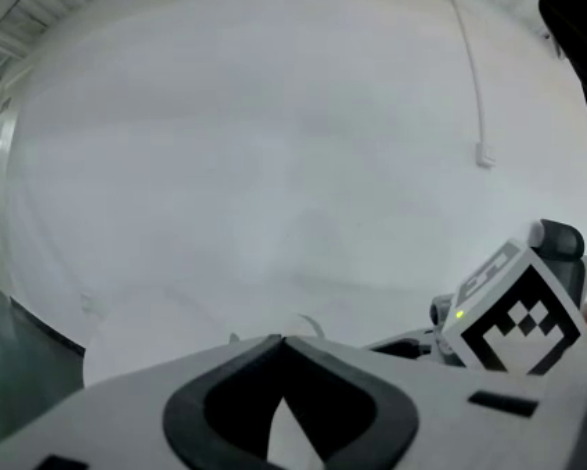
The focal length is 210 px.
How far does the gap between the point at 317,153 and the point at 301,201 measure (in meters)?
0.192

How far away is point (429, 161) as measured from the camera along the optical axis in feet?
2.349

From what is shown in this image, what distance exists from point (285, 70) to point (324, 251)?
2.469 feet

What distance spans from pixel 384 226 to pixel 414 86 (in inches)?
23.82

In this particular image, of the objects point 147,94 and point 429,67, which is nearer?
point 429,67

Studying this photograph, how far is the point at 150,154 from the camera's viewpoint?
0.795 meters

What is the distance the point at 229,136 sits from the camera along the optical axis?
764 millimetres

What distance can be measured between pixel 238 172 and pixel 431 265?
0.832 metres

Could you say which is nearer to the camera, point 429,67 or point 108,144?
point 429,67

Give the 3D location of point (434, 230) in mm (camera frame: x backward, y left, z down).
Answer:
(-732, -545, -17)

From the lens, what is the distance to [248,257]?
0.787 meters

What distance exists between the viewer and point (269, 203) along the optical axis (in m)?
0.768

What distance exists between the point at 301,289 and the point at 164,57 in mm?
1296

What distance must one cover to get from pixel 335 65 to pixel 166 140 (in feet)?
2.577

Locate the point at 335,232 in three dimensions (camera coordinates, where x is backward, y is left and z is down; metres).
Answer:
(-0.756, -0.154, -0.010)

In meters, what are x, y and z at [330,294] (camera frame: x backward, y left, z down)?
(-0.719, -0.131, 0.211)

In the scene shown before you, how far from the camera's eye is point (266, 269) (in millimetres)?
784

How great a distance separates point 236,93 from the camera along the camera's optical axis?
29.53 inches

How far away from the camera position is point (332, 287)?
740mm

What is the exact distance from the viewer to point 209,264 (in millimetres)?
805
